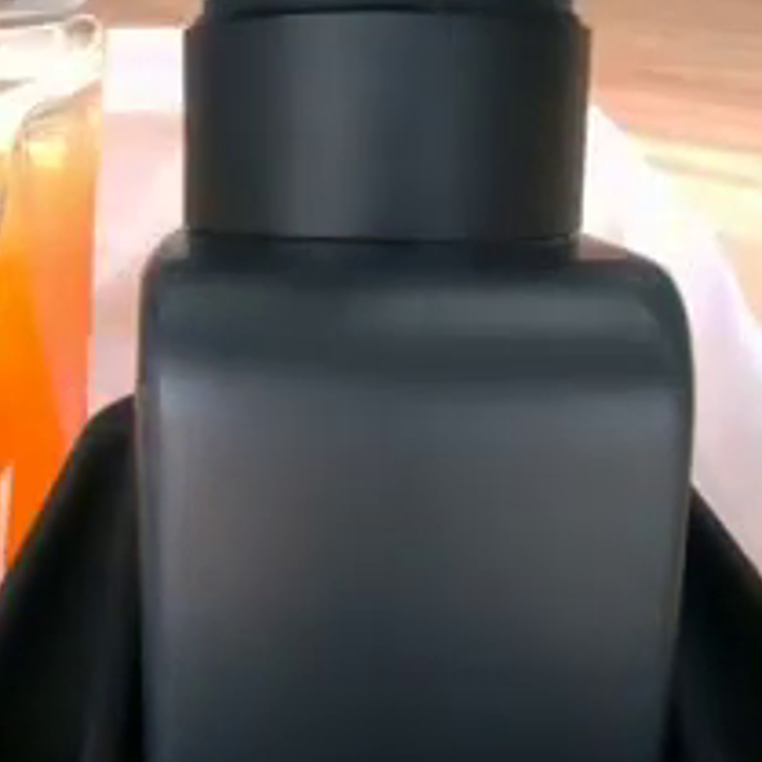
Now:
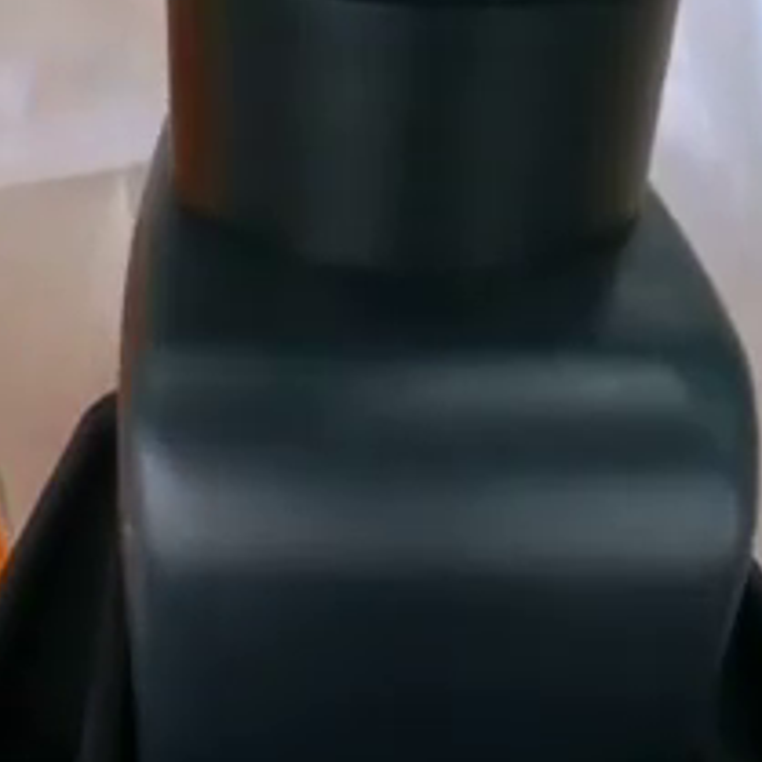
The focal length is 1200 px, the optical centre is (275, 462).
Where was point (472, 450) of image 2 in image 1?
moved
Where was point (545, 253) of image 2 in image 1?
on the gripper
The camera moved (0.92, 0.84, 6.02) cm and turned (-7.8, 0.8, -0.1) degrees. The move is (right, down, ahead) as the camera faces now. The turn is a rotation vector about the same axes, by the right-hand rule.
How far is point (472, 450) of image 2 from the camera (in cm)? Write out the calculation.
Match in image 1: it moved, so can't triangulate
Depth ≈ 6.5 cm
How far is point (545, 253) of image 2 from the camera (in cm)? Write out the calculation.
Match in image 1: it moves with the camera, so can't triangulate
Depth ≈ 7.1 cm
